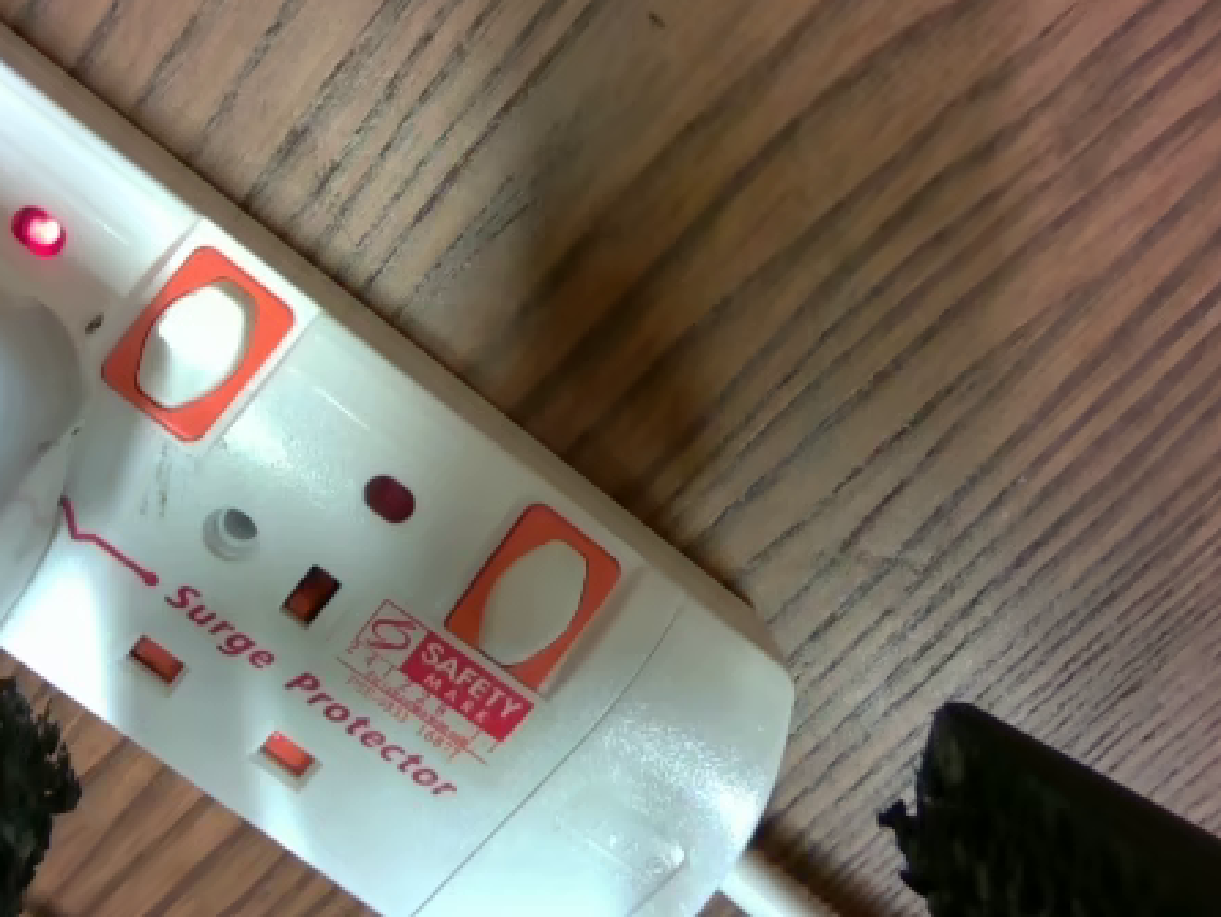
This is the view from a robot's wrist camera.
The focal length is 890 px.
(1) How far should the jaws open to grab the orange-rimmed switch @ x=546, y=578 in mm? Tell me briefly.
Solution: 16 mm or so.
